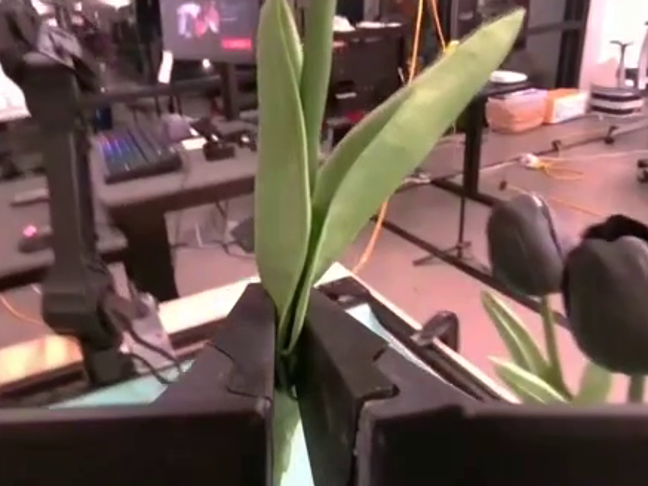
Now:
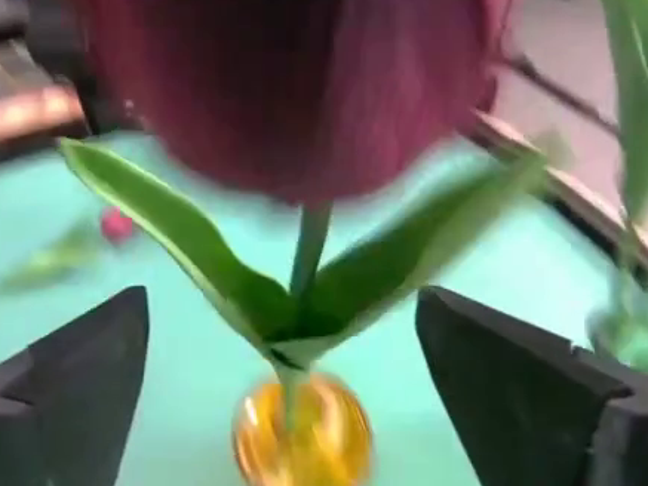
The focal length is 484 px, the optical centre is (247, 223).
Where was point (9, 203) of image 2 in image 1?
hidden
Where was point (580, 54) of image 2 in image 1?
hidden
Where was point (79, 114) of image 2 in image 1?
[77, 362]
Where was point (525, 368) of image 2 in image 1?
on the gripper
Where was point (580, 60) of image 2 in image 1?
hidden
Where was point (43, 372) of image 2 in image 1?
on the gripper
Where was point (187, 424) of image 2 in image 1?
out of view
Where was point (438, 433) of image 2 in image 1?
out of view
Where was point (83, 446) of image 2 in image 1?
on the gripper
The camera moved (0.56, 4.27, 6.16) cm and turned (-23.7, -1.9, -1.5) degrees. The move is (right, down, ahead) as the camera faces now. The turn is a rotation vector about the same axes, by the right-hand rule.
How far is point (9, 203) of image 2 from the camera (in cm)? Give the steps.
In image 1: hidden, so can't triangulate
Depth ≈ 51.0 cm
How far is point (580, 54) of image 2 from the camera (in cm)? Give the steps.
In image 1: hidden, so can't triangulate
Depth ≈ 215.5 cm
